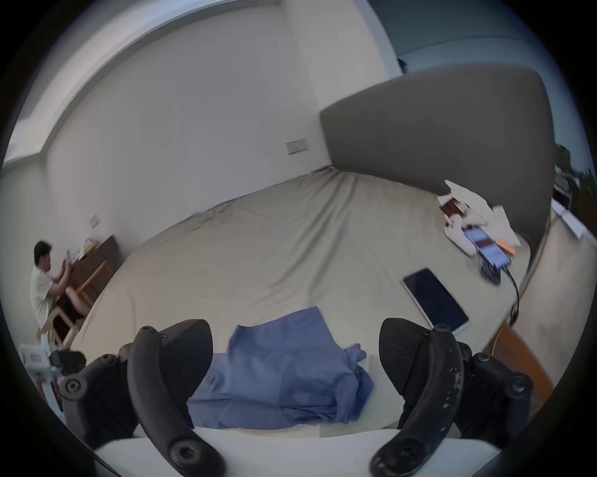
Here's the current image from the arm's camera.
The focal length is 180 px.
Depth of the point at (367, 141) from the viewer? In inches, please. 33.2 in
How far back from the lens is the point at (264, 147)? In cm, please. 127.1 cm
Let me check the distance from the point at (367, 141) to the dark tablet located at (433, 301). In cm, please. 89.5 cm
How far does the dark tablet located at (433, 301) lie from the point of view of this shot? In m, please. 0.254 m
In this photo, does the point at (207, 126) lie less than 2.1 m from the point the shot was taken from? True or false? true
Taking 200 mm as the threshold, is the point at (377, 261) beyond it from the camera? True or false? true
